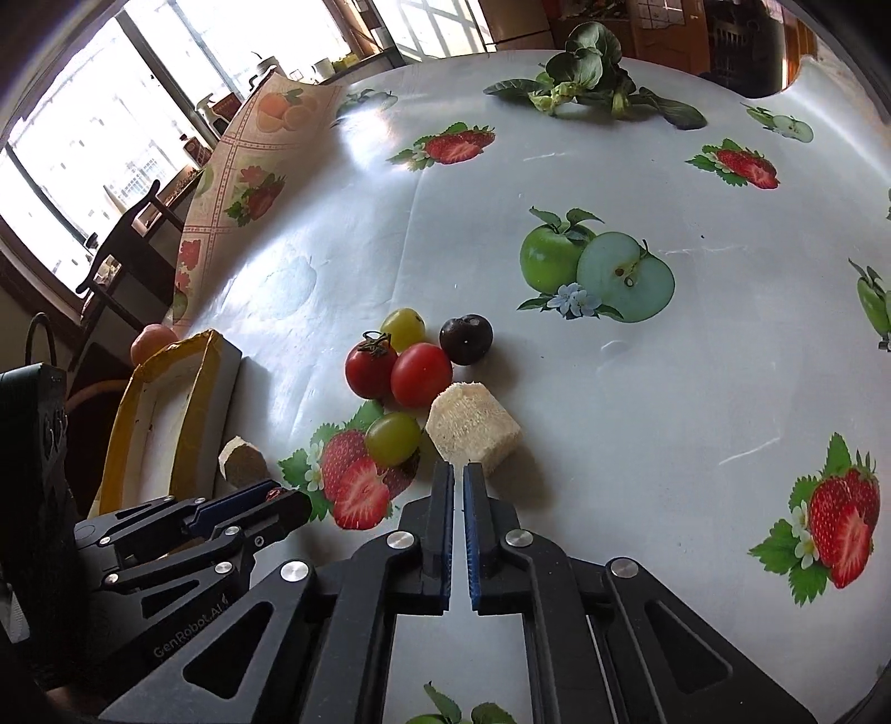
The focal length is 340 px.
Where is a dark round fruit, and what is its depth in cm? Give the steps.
Position in the image: (465, 338)
Endpoints: (441, 346), (492, 334)
Span in pixels = √((492 - 441)² + (346 - 334)²) = 52 px
Actual span ≈ 2.6 cm
Distance from the camera = focal length · actual span / span in pixels = 340 · 2.6 / 52 = 17.0 cm
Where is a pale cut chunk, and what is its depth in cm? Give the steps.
Position in the image: (468, 426)
Endpoints: (440, 394), (499, 463)
Span in pixels = √((499 - 440)² + (463 - 394)²) = 91 px
Actual span ≈ 3.9 cm
Distance from the camera = focal length · actual span / span in pixels = 340 · 3.9 / 91 = 14.6 cm
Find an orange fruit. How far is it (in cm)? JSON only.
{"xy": [267, 124], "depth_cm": 31.1}
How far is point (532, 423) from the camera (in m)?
0.155
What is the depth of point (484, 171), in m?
0.224
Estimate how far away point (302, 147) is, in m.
0.329
